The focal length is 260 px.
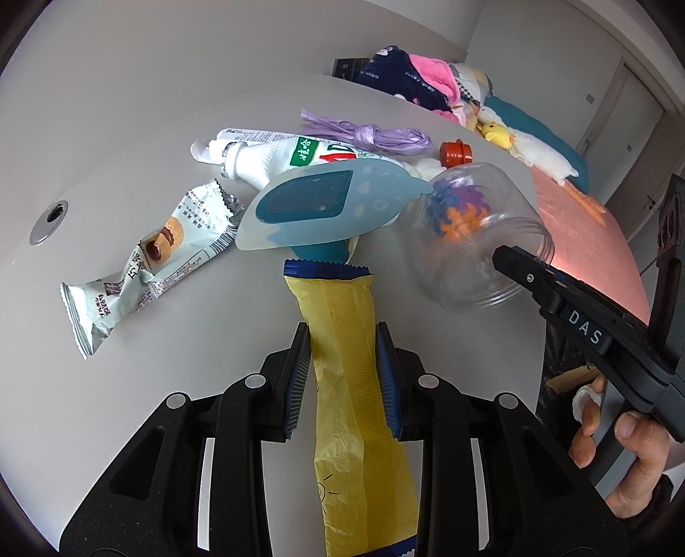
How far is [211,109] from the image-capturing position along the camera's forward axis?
0.295m

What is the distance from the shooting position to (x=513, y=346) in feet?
0.536

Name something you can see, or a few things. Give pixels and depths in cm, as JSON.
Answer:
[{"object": "pale snack wrapper", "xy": [146, 266], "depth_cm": 11.5}, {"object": "orange cap", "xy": [456, 154], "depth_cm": 25.5}, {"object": "blue-grey card pack", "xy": [317, 206], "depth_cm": 13.3}, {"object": "grey table", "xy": [171, 386], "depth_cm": 10.9}, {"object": "knotted purple bag", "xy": [377, 137], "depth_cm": 19.7}, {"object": "white bottle", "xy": [274, 161], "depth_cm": 17.9}]

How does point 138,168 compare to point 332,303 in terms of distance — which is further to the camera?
point 138,168

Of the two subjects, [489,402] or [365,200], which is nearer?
[489,402]

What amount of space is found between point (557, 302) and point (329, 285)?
10.5 cm

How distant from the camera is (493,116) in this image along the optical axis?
1.263m

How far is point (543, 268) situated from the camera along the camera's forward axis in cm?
11.7

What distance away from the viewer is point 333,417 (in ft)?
0.308

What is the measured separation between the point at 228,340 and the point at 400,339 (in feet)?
0.326

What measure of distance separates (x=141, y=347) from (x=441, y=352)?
182mm

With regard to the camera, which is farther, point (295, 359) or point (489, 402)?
point (295, 359)

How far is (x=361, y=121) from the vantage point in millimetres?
323

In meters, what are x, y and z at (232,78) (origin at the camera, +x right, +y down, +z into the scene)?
(-0.176, -0.306, 0.305)

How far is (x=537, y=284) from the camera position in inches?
4.14

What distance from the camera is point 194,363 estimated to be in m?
0.120

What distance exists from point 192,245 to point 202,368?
2.94 inches

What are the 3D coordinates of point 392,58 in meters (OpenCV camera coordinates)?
(0.123, -0.539, 0.496)
